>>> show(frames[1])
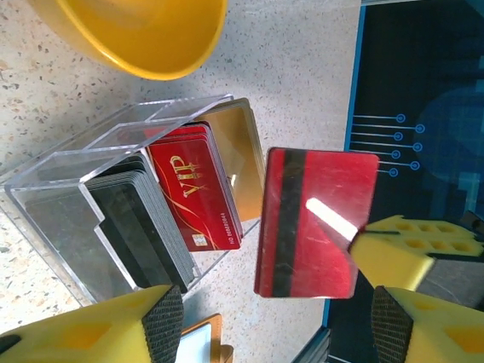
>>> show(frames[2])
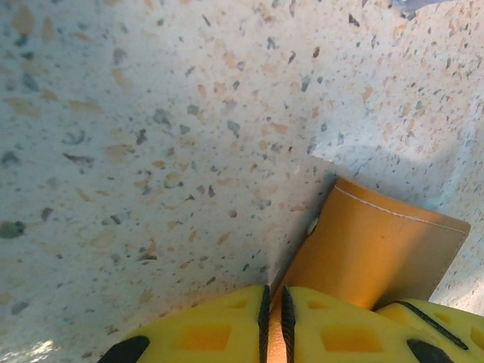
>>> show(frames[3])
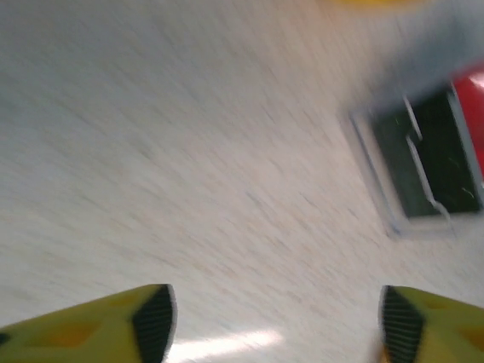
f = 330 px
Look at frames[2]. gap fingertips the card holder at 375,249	33 mm
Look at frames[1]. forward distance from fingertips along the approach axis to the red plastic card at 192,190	98 mm
